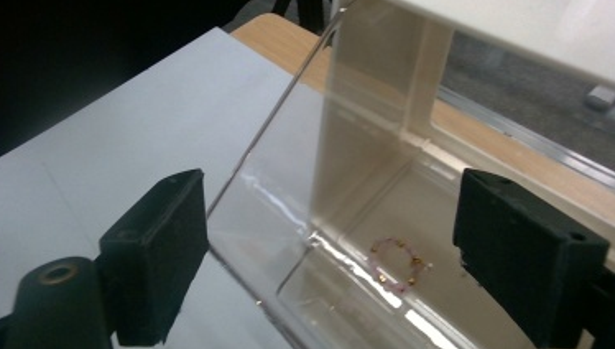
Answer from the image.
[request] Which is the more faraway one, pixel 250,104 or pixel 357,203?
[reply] Pixel 250,104 is more distant.
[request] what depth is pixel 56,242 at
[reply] 35.5 centimeters, roughly.
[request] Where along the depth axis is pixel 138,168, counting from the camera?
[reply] Depth: 40.2 centimeters.
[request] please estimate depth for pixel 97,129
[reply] That's 44.4 centimeters.
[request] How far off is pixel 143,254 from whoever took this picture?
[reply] About 6.4 centimeters.
